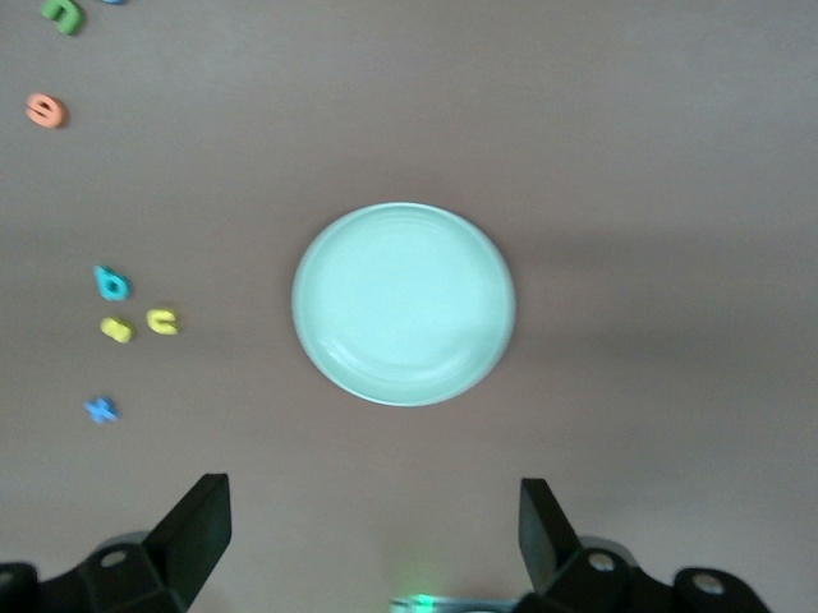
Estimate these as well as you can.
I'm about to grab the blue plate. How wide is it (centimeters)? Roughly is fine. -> roughly 20 cm
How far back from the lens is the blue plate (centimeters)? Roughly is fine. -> I'd estimate 47 cm.
